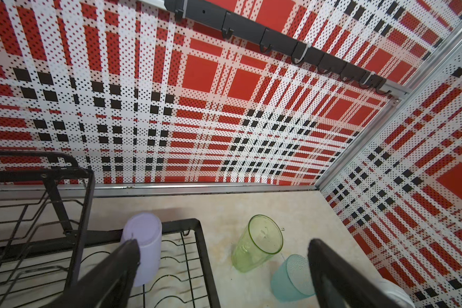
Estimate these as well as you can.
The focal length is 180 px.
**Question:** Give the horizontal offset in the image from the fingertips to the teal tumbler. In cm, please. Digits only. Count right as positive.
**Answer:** +15.0

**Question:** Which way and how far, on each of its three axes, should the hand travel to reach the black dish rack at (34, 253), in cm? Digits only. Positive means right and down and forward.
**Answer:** -34.4, +21.9, +14.6

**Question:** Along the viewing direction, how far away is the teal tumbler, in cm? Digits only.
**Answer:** 38.0

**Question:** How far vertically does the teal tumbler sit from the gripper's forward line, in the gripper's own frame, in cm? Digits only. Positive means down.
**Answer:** +32.9

